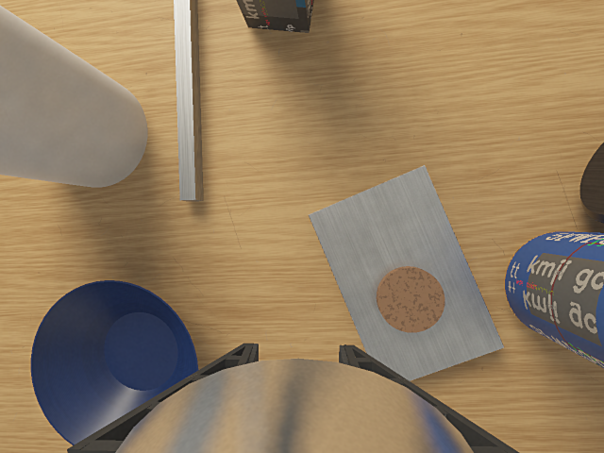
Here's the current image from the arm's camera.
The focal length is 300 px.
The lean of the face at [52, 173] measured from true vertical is 0°.
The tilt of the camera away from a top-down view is 6°.
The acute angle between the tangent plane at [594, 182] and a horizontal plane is 90°.
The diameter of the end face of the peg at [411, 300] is 0.044 m.
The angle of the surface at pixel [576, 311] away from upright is 0°.
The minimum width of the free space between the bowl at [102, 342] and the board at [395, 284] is 0.106 m.
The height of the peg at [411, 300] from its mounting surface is 0.007 m.
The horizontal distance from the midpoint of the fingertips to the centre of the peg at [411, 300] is 0.066 m.
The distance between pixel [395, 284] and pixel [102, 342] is 0.232 m.
